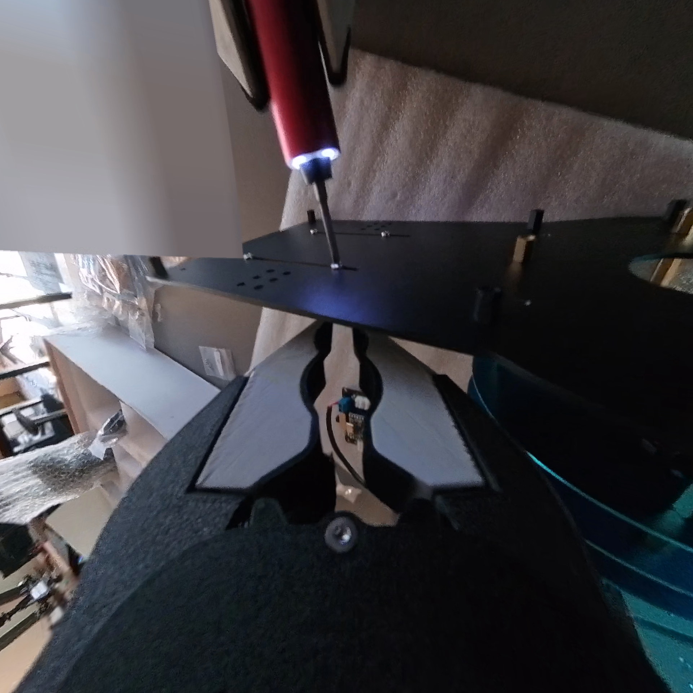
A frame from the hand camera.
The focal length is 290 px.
[request] For point column 28, row 646 and point column 560, row 453, whose distance to the camera is larger?
[reply] I think point column 28, row 646.
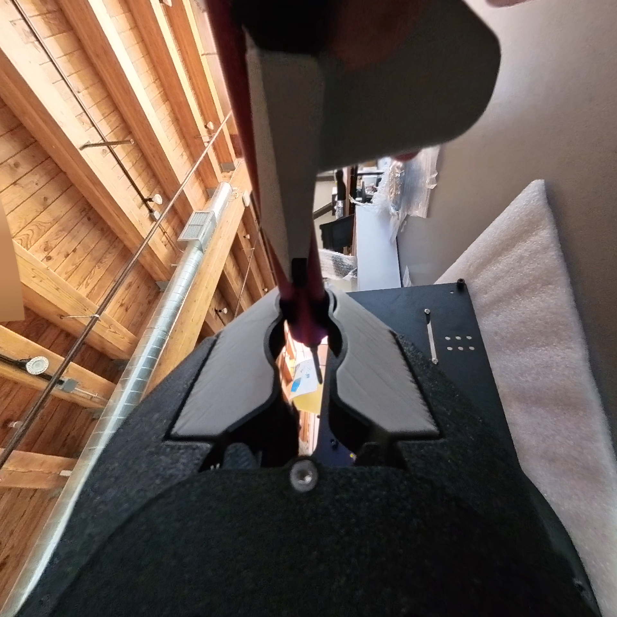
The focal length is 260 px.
[request] For point column 38, row 544 and point column 47, row 419, whose distance to the camera is larger?
[reply] I think point column 47, row 419.
